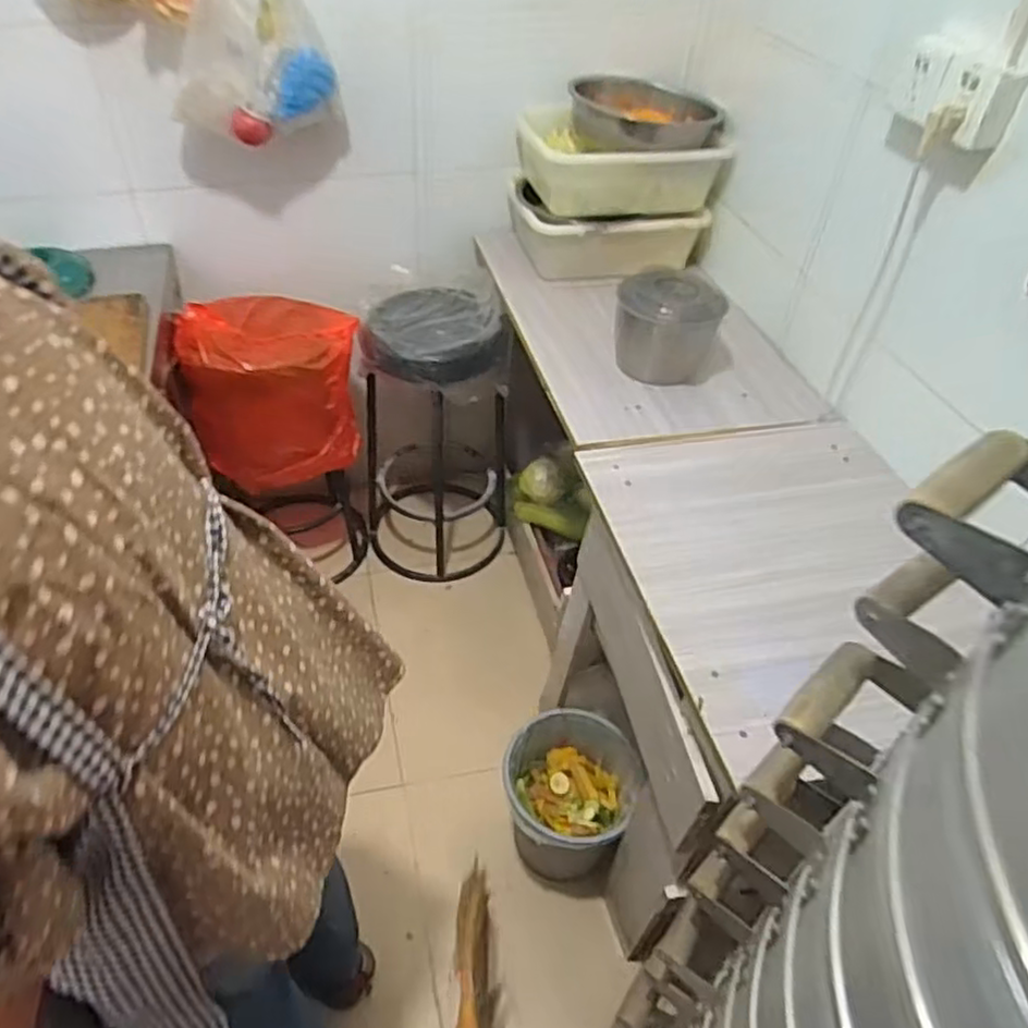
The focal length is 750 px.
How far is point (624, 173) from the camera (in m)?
1.524
